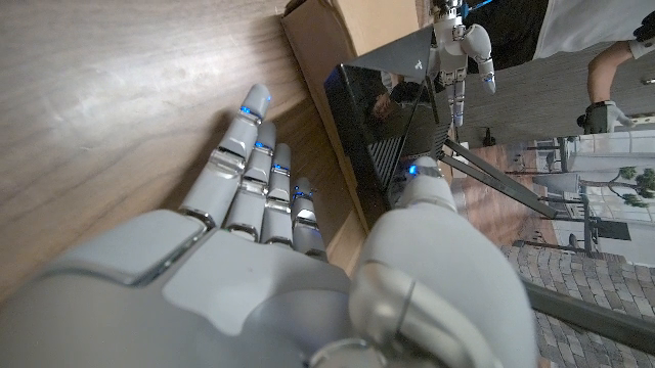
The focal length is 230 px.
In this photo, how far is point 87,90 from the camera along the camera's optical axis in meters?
0.105

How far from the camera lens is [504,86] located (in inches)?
67.01

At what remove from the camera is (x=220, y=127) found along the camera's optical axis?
15.4cm

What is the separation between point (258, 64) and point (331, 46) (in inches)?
2.45

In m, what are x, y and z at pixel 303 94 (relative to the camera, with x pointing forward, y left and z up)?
(0.220, 0.019, 0.085)

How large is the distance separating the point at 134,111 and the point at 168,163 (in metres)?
0.028

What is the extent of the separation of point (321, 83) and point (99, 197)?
0.180m

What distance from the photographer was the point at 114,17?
112 mm

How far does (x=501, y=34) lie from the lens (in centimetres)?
102.3

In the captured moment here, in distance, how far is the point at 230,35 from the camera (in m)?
0.161

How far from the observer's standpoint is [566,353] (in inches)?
16.54

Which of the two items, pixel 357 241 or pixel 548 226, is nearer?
pixel 357 241

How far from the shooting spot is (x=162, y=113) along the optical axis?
128mm

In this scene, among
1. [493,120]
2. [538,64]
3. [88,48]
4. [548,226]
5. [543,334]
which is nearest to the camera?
[88,48]

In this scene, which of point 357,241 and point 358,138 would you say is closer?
point 358,138

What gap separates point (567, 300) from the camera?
0.117 metres

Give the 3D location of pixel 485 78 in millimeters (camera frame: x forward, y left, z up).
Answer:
(465, -333, 211)

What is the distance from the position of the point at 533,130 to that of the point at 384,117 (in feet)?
7.323

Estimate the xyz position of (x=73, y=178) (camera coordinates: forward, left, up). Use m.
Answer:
(0.101, 0.111, 0.005)

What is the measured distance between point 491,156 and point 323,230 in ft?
3.486

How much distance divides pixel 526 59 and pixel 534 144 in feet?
1.397

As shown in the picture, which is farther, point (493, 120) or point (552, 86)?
point (493, 120)

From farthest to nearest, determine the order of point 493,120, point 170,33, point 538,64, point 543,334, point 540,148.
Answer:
point 493,120 > point 538,64 > point 540,148 > point 543,334 > point 170,33
